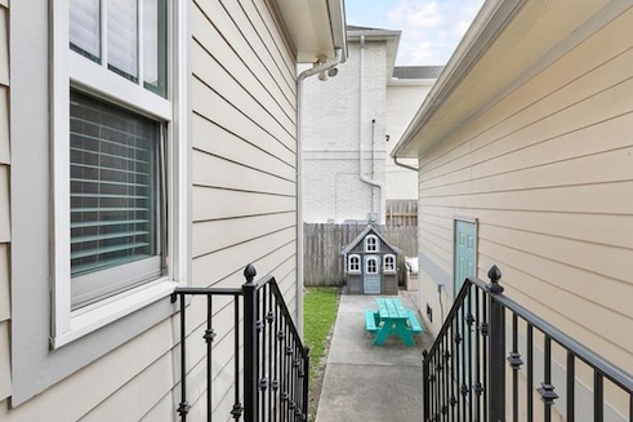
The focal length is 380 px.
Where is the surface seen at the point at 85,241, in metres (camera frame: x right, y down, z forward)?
(-0.67, 0.09, 1.16)

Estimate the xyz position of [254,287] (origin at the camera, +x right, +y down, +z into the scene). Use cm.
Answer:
(-25, 31, 160)

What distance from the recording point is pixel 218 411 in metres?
2.05

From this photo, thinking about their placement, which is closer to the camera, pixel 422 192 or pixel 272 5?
pixel 272 5

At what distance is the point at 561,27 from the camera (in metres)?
2.18

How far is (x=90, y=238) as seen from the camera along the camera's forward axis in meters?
1.18

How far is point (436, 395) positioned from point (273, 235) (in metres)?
1.80

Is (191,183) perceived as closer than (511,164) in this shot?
Yes

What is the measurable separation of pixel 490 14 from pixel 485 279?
2.47 metres

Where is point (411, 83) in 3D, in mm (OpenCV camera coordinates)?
(3382, -4494, 13282)

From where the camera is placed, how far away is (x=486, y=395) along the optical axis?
1587 millimetres

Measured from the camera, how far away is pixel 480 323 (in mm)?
1601

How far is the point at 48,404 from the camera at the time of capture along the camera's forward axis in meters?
0.97

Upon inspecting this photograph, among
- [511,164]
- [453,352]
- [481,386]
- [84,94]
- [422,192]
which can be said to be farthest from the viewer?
[422,192]

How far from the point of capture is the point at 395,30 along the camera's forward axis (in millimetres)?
10529

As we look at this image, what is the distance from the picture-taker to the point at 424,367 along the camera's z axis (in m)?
2.92

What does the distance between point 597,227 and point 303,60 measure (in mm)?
3509

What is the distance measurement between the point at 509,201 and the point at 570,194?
880mm

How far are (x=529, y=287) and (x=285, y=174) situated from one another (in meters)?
2.44

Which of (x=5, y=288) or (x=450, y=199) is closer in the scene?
(x=5, y=288)

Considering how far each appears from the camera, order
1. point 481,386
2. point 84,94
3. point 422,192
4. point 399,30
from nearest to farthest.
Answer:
point 84,94 → point 481,386 → point 422,192 → point 399,30

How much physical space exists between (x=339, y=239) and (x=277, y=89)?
713cm

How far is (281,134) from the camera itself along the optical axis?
12.2 ft
